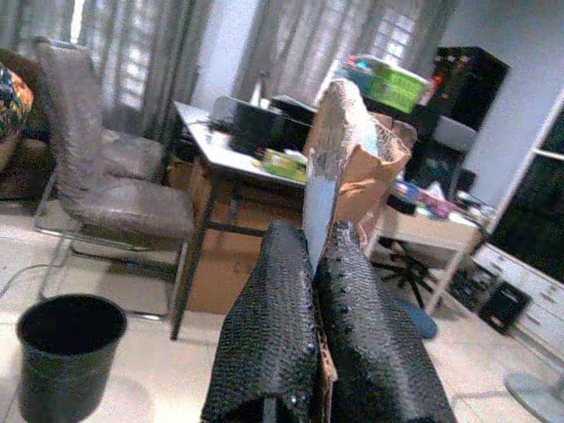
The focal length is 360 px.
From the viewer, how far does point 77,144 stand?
125.1 cm

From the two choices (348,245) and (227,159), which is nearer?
(348,245)

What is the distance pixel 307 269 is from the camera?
0.235 feet

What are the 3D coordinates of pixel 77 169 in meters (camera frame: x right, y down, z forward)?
(-0.731, -0.135, 1.241)

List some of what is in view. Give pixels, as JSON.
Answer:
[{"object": "open bin", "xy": [66, 350]}]

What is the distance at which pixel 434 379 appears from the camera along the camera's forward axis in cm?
6.1

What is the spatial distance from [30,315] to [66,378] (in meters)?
0.216

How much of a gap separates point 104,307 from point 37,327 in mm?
182

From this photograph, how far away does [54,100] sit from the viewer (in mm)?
1132

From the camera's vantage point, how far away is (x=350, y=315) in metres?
0.060

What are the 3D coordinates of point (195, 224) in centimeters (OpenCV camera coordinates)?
(-36.9, 6.9, 147.7)

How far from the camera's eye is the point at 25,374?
0.934 metres

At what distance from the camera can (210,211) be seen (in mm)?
1277

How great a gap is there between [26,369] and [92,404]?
22.3 centimetres

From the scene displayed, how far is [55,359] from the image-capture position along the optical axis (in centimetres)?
89.5

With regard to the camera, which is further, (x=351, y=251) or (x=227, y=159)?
(x=227, y=159)

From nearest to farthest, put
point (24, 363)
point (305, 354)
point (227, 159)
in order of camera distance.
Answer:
point (305, 354)
point (24, 363)
point (227, 159)

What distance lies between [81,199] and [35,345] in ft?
1.668
